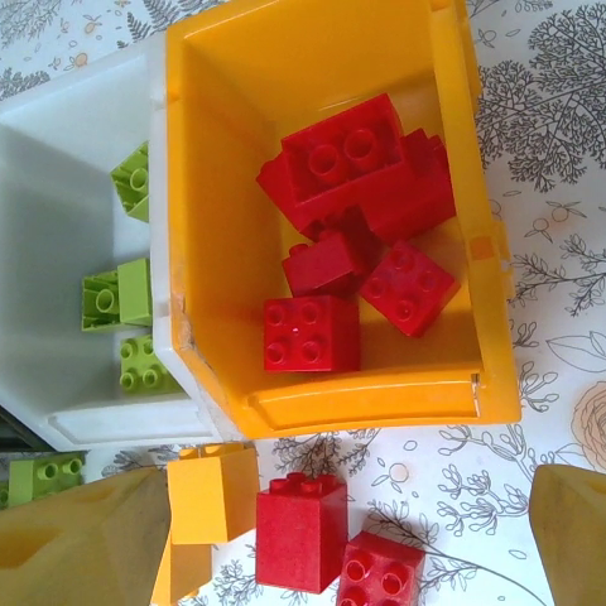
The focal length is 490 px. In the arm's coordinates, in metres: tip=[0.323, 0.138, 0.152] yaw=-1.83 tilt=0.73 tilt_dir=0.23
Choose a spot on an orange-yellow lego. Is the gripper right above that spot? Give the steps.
Orange-yellow lego: pixel (215, 479)
Spot straight below the gripper: (468, 435)
Offset right in the image ~ -0.112 m
Offset up in the image ~ -0.018 m
Image right, in the arm's axes = (cos(yaw), sin(yaw)) = (cos(-1.83), sin(-1.83)) = (-0.256, -0.967)
Image up, in the arm's axes = (-sin(yaw), cos(yaw)) = (0.967, -0.256)
Move = offset right * image right + offset up * image up = -0.112 * (-0.256, -0.967) + (-0.018) * (0.967, -0.256) = (0.011, 0.113) m
New position = tip + move = (0.323, 0.138) + (0.011, 0.113) = (0.334, 0.251) m
Distance to move = sqrt(0.011**2 + 0.113**2) = 0.114 m
Lined up (within 0.02 m)? 0.114 >= 0.02, so no
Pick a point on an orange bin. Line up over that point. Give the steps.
Orange bin: pixel (256, 68)
Spot straight below the gripper: (468, 435)
Offset right in the image ~ -0.075 m
Offset up in the image ~ 0.166 m
Image right, in the arm's axes = (cos(yaw), sin(yaw)) = (cos(-1.83), sin(-1.83)) = (-0.256, -0.967)
Image up, in the arm's axes = (-sin(yaw), cos(yaw)) = (0.967, -0.256)
Move = offset right * image right + offset up * image up = -0.075 * (-0.256, -0.967) + 0.166 * (0.967, -0.256) = (0.180, 0.030) m
New position = tip + move = (0.323, 0.138) + (0.180, 0.030) = (0.503, 0.168) m
Distance to move = sqrt(0.180**2 + 0.030**2) = 0.182 m
Lined up already (within 0.02 m)? 0.182 >= 0.02, so no
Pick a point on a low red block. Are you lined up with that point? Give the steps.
Low red block: pixel (383, 568)
Spot straight below the gripper: (468, 435)
Offset right in the image ~ -0.037 m
Offset up in the image ~ -0.053 m
Image right, in the arm's axes = (cos(yaw), sin(yaw)) = (cos(-1.83), sin(-1.83)) = (-0.256, -0.967)
Image up, in the arm's axes = (-sin(yaw), cos(yaw)) = (0.967, -0.256)
Move = offset right * image right + offset up * image up = -0.037 * (-0.256, -0.967) + (-0.053) * (0.967, -0.256) = (-0.042, 0.049) m
New position = tip + move = (0.323, 0.138) + (-0.042, 0.049) = (0.281, 0.187) m
Distance to move = sqrt((-0.042)**2 + 0.049**2) = 0.065 m
Lined up (within 0.02 m)? 0.065 >= 0.02, so no
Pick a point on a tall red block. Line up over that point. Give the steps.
Tall red block: pixel (302, 514)
Spot straight below the gripper: (468, 435)
Offset right in the image ~ -0.067 m
Offset up in the image ~ -0.031 m
Image right, in the arm's axes = (cos(yaw), sin(yaw)) = (cos(-1.83), sin(-1.83)) = (-0.256, -0.967)
Image up, in the arm's axes = (-sin(yaw), cos(yaw)) = (0.967, -0.256)
Move = offset right * image right + offset up * image up = -0.067 * (-0.256, -0.967) + (-0.031) * (0.967, -0.256) = (-0.013, 0.073) m
New position = tip + move = (0.323, 0.138) + (-0.013, 0.073) = (0.310, 0.211) m
Distance to move = sqrt((-0.013)**2 + 0.073**2) = 0.074 m
Lined up already (within 0.02 m)? 0.074 >= 0.02, so no
